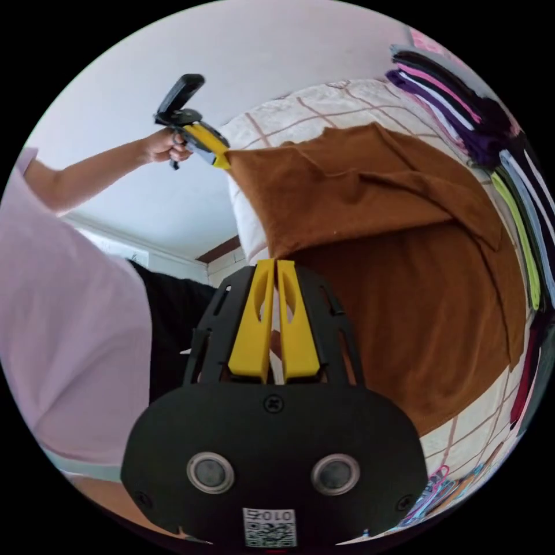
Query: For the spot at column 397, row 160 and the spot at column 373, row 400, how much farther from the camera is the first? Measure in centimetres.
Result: 20.3 centimeters
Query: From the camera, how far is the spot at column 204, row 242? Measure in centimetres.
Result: 130.6 centimeters
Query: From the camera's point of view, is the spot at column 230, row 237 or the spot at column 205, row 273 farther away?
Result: The spot at column 205, row 273
